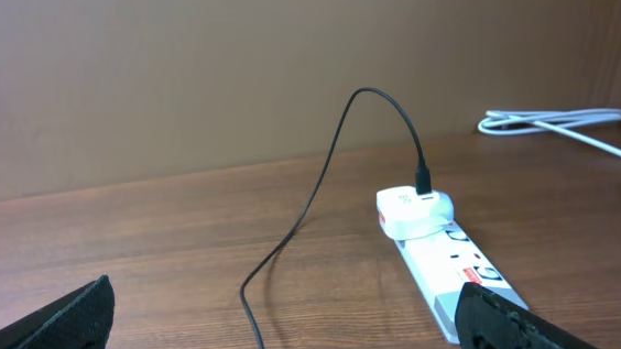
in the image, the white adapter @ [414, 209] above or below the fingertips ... above
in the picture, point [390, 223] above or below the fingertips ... above
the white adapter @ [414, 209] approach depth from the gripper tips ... 225 millimeters
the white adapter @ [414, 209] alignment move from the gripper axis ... 123 millimeters right, 107 millimeters down
